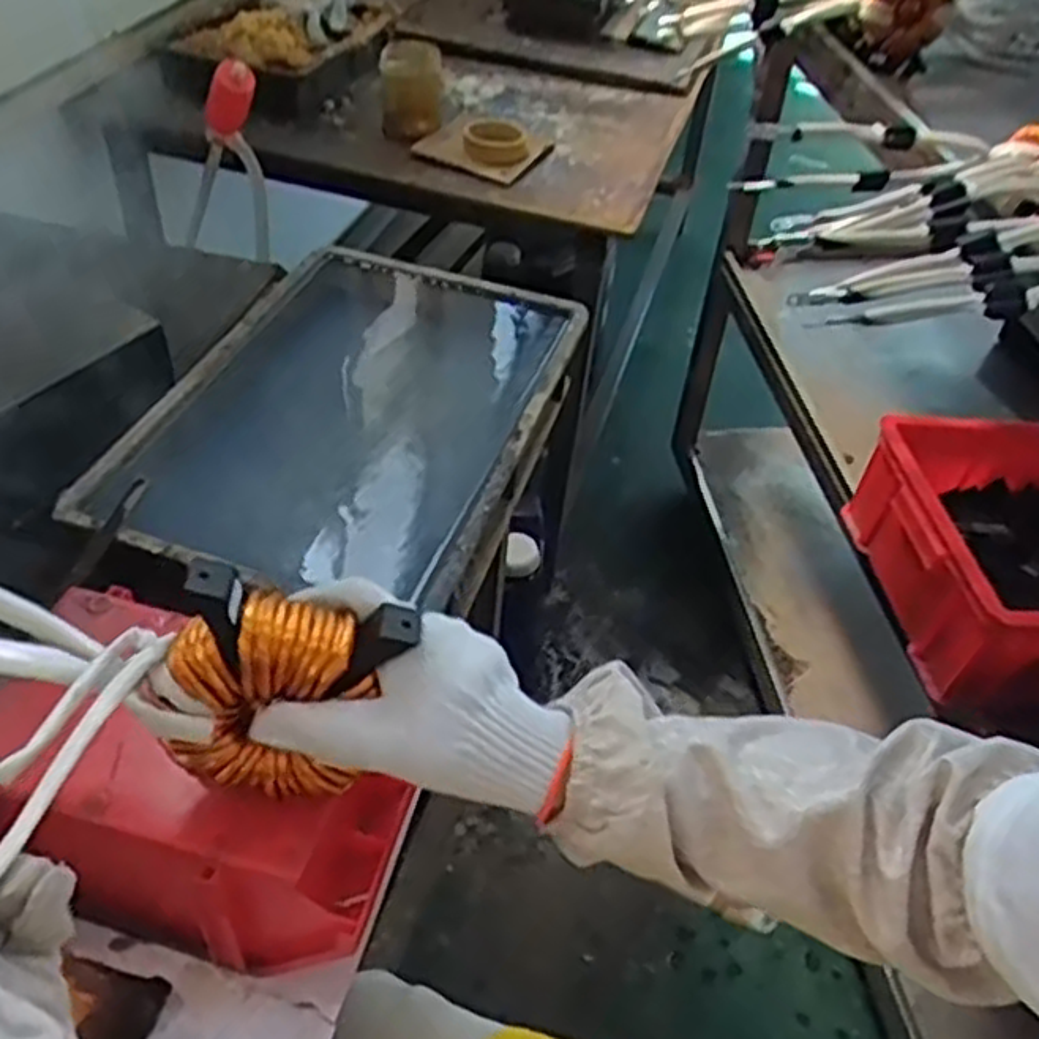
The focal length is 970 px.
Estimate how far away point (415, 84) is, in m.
1.338
